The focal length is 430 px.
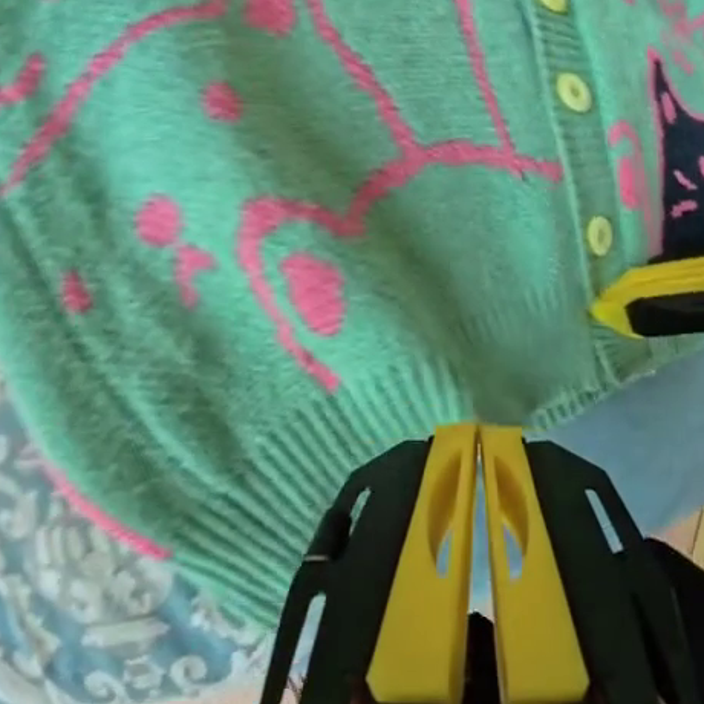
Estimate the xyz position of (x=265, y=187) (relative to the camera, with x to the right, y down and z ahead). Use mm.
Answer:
(-44, -78, 204)

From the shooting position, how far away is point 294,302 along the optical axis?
0.707ft

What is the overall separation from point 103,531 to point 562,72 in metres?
0.390

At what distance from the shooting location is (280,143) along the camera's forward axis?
8.07 inches

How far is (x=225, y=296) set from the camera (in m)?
0.211

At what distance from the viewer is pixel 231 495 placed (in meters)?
0.223

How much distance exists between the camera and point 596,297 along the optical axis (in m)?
0.268

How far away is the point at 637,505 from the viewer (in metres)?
0.341

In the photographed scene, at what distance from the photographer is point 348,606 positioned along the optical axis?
6.9 cm

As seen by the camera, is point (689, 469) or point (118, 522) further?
point (689, 469)

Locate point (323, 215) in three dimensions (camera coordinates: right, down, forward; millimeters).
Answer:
(-16, -67, 213)

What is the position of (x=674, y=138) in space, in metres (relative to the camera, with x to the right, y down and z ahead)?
(0.250, -0.200, 0.278)

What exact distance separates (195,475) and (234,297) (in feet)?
0.300

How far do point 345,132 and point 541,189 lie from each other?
12.5 cm

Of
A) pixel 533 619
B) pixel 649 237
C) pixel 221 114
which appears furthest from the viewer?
pixel 649 237

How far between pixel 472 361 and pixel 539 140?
0.151 m

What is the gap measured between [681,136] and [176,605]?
0.508 m

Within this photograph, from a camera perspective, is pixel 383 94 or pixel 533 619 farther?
pixel 383 94

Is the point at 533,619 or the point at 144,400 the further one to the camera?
the point at 144,400

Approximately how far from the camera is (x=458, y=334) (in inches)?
9.46

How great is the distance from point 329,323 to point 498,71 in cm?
18.8

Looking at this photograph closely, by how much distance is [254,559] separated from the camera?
0.228 metres

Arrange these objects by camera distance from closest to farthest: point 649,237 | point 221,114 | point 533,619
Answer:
point 533,619, point 221,114, point 649,237
